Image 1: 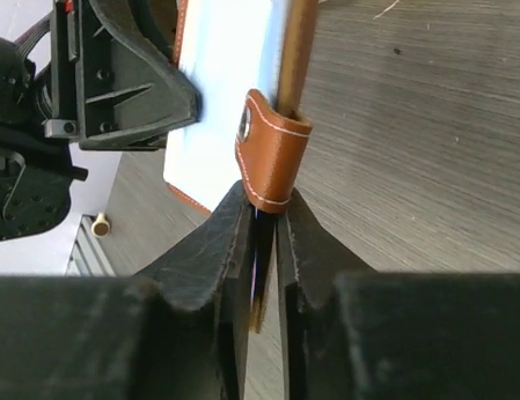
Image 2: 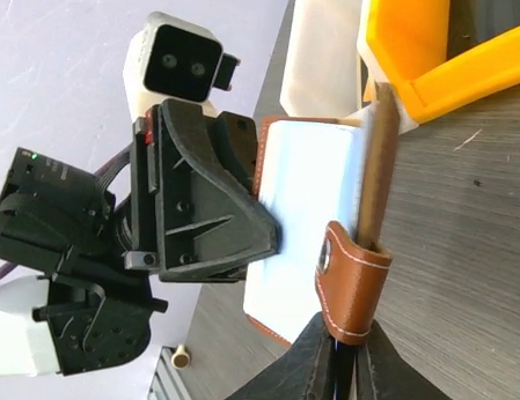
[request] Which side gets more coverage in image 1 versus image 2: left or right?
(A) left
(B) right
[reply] B
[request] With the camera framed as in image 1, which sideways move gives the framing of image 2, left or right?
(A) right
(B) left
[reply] B
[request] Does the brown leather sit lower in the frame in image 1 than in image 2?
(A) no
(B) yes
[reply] A
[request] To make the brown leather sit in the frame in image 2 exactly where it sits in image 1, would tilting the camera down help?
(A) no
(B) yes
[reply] B
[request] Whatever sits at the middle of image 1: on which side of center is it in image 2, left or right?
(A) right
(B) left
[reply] A
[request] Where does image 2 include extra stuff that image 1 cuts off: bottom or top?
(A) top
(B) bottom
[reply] A
